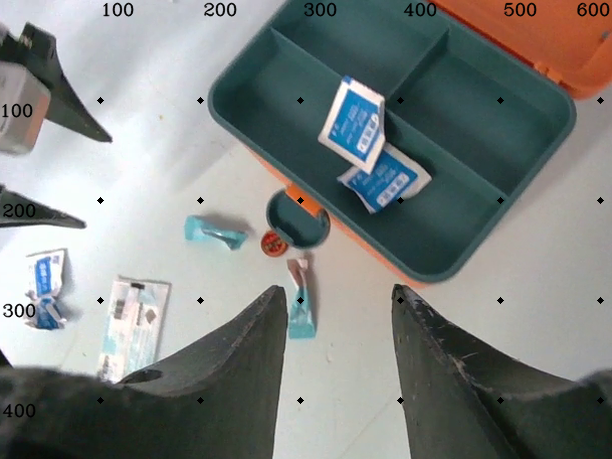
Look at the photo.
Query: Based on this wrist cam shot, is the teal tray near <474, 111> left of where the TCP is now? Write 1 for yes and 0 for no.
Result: 0
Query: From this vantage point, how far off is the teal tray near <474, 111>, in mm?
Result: Approx. 305mm.
